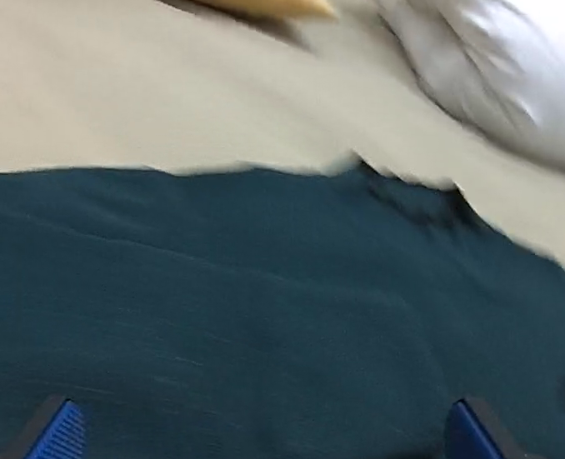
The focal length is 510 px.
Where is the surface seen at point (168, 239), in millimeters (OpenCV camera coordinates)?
(-54, 5, 240)

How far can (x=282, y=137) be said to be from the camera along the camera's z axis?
0.37 metres

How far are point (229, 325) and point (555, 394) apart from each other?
0.671 feet

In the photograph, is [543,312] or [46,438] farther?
[543,312]

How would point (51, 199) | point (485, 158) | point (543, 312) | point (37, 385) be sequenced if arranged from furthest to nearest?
1. point (485, 158)
2. point (543, 312)
3. point (51, 199)
4. point (37, 385)

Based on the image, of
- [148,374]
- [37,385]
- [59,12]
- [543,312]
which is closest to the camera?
[37,385]

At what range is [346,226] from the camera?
1.015 ft

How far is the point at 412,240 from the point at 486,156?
0.797 ft

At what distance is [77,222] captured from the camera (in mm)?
223

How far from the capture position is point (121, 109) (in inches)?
12.55

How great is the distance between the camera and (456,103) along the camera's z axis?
572mm

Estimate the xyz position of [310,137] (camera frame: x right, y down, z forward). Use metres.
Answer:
(0.021, -0.071, 0.388)

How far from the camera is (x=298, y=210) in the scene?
30.1 centimetres

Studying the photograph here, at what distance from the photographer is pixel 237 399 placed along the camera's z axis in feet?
0.63

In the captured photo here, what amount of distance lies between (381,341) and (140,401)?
12.5 centimetres

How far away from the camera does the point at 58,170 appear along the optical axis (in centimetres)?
24.8

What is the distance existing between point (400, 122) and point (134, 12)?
0.28m

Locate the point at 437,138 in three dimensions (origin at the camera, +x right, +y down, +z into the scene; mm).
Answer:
(158, -93, 500)

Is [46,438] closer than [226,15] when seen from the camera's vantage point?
Yes

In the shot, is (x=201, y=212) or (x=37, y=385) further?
(x=201, y=212)

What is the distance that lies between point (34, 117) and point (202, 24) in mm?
262

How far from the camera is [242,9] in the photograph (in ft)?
1.75

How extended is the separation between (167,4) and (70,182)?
334 millimetres
